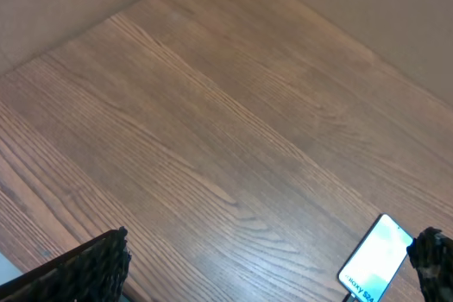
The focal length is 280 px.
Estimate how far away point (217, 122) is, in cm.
54.1
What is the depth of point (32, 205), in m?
0.416
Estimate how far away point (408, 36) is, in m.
0.653
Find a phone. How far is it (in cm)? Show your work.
Location: (371, 267)
Endpoints: (358, 246), (395, 273)
Size in pixels = sqrt((395 - 358)^2 + (273 - 246)^2) = 46 px
Actual size: about 7.9 cm
Distance = focal length * actual size / size in pixels = 280 * 7.9 / 46 = 48.1 cm
